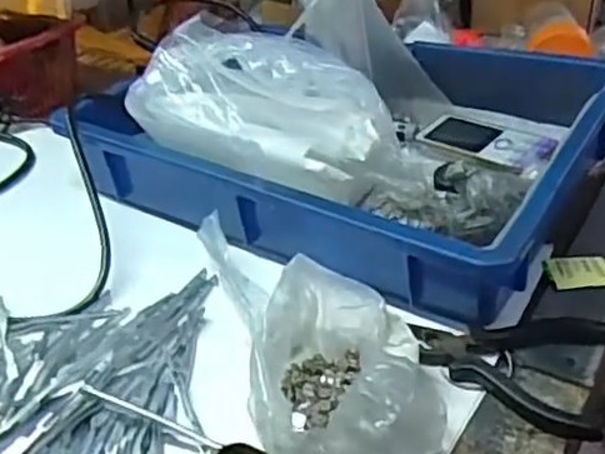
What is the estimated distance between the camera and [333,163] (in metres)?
0.574

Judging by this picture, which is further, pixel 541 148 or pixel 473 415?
pixel 541 148

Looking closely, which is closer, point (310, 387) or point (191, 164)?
point (310, 387)

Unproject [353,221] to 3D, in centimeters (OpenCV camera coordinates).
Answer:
(3.4, -0.3, 47.9)

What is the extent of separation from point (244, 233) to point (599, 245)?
0.909 ft

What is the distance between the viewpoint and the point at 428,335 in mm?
466

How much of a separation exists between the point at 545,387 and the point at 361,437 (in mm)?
128

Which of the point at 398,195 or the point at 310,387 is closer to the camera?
the point at 310,387

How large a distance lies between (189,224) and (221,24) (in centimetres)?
16.9

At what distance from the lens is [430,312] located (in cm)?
50.2

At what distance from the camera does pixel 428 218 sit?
21.07 inches

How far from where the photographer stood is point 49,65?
1.220 metres

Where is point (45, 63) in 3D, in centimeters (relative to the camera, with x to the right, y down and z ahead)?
(-41.4, -26.6, 121.4)

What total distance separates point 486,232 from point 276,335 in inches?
6.78

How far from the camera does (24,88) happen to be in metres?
1.222

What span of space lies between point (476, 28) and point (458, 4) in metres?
0.043

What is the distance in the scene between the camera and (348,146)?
57.4cm

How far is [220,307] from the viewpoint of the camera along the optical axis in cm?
52.7

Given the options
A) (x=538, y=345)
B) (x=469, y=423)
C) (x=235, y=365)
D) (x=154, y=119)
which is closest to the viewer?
(x=469, y=423)

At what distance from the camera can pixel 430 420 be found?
38.5cm

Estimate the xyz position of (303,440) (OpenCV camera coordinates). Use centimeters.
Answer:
(0.1, 10.9, 37.1)

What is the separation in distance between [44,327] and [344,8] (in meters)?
0.357

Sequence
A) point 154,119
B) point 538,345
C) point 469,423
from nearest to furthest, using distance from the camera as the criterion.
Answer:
point 469,423, point 538,345, point 154,119
